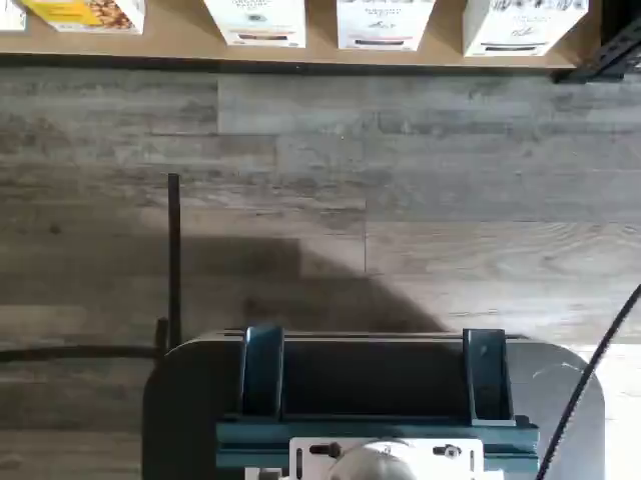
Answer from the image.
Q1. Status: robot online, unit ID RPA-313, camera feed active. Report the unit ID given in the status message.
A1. RPA-313

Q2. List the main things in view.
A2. Boxes, a shelf, a wood-look floor, gripper hardware, black cables

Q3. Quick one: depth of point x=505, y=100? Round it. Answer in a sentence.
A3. Seen from the camera, point x=505, y=100 lies at a depth of 0.99 m.

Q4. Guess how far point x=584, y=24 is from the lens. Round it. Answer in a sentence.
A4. Along the camera's viewing axis, point x=584, y=24 is 0.91 m out.

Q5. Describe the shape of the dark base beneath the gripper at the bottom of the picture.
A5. It is a broad, flat shape with rounded corners.

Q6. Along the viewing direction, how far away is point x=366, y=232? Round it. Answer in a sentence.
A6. The distance from the camera to point x=366, y=232 is 0.99 m.

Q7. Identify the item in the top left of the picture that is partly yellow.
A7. It is a white and yellow box with a picture of what looks like nuts on it.

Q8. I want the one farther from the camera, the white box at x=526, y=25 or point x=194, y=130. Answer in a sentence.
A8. Between the white box at x=526, y=25 and point x=194, y=130, the more distant from the lens is point x=194, y=130.

